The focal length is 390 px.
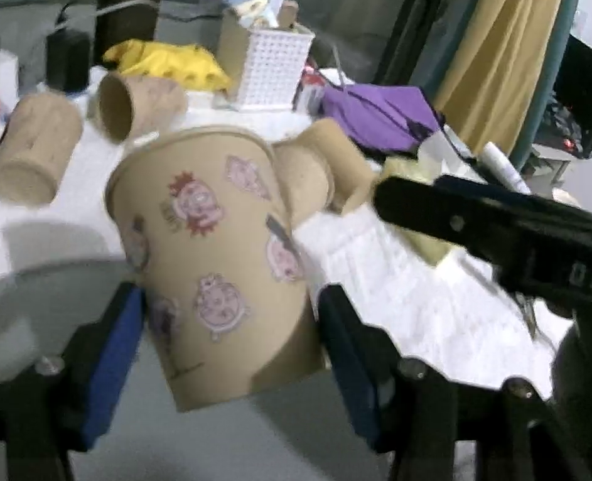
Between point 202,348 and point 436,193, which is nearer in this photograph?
point 202,348

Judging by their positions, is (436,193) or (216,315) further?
(436,193)

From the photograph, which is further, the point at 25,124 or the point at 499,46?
the point at 499,46

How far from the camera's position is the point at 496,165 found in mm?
491

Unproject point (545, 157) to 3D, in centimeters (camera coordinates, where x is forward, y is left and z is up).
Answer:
(102.1, -81.2, 23.0)

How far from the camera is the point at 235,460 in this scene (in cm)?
19.1

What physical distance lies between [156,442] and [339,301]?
145mm

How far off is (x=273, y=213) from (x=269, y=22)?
403mm

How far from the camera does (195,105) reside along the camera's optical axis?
442 millimetres

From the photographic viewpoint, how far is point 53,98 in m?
0.259

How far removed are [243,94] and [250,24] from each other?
91 mm

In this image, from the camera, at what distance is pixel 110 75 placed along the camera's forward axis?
318 millimetres

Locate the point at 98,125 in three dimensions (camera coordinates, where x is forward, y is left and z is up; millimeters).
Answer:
(355, 208, 120)

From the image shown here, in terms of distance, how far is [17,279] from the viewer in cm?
21.0

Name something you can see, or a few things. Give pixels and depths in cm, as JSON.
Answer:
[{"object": "purple cloth", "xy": [382, 108], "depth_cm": 53.9}, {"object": "white woven basket", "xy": [269, 67], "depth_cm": 44.8}, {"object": "cup", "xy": [211, 268], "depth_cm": 10.4}, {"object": "yellow bag", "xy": [167, 64], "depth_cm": 38.5}]

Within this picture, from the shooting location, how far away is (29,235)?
0.791ft

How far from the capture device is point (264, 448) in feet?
0.661

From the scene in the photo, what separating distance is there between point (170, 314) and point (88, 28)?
522mm
